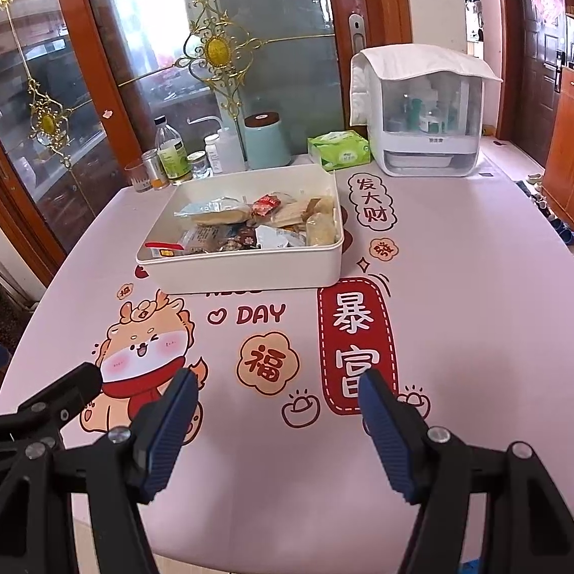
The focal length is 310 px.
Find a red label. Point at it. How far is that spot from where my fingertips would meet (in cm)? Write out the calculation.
Where the fingertips would meet: at (280, 377), depth ≈ 12.9 cm
Red label: at (357, 343), depth ≈ 38.4 cm
Ahead = object depth − fingertip depth = 38.4 − 12.9 = 25.5 cm
Right of the fingertips ≈ 10.1 cm
Down from the fingertips ≈ 2.9 cm
Total distance = √(ahead² + right² + down²) = √(25.5² + 10.1² + 2.9²) = 27.6 cm
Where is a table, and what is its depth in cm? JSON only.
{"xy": [503, 324], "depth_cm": 35.2}
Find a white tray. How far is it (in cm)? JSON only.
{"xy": [246, 268], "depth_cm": 42.9}
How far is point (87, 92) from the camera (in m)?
0.668
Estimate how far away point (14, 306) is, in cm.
121.4
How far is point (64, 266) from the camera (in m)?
0.649
